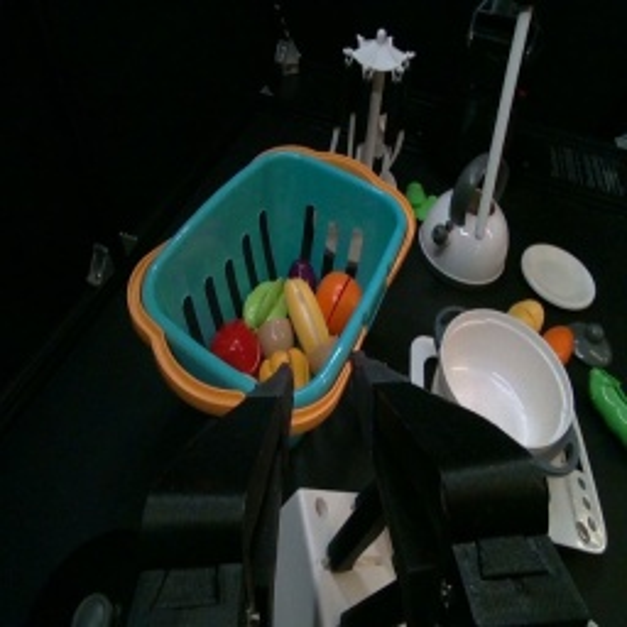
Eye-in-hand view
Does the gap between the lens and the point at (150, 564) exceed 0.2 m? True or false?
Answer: false
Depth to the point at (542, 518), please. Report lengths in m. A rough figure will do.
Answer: 0.07 m
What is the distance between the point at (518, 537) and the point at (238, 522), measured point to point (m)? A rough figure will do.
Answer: 0.05 m
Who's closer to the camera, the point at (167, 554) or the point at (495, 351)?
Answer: the point at (167, 554)
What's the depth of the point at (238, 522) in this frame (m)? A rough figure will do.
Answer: 0.07 m
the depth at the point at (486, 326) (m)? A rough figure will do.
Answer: 0.44 m
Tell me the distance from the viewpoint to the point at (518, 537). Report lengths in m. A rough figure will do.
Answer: 0.07 m
